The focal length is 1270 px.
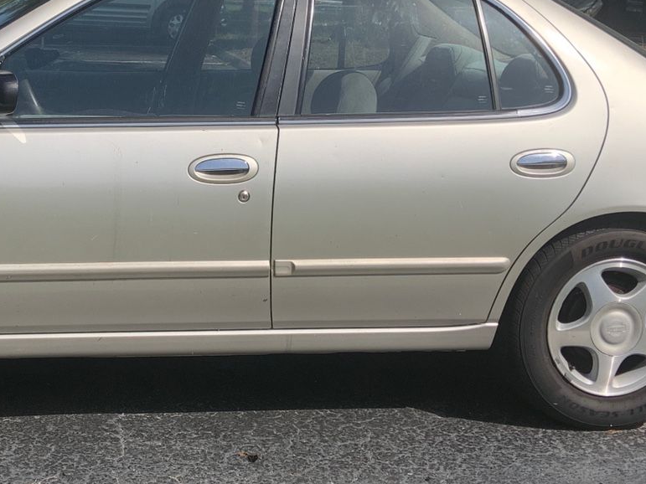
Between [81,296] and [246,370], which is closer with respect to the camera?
[81,296]

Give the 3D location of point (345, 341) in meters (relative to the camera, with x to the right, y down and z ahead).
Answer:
(0.07, 0.33, 4.29)

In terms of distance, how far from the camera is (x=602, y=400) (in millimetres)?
4440

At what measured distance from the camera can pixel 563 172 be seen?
4.27 m

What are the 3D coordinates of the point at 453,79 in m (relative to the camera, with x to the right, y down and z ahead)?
(0.44, -0.55, 4.34)

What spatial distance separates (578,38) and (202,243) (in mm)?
1501

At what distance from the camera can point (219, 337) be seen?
164 inches

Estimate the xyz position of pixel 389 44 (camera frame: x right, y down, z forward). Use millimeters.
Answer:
(223, -676, 4368)

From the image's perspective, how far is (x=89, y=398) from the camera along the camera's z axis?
4492 millimetres

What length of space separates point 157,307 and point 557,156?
4.60 feet

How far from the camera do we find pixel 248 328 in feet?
13.7

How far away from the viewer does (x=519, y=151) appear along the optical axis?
424 centimetres

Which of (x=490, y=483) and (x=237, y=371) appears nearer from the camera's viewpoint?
(x=490, y=483)

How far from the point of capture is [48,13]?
4.04 m

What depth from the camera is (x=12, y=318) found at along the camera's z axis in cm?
395

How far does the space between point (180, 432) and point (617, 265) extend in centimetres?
156

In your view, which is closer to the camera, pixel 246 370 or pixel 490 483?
pixel 490 483

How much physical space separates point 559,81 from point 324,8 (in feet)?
2.71

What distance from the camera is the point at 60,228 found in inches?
153

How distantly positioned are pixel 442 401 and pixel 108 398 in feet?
3.94

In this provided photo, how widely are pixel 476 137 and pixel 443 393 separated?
3.45 feet
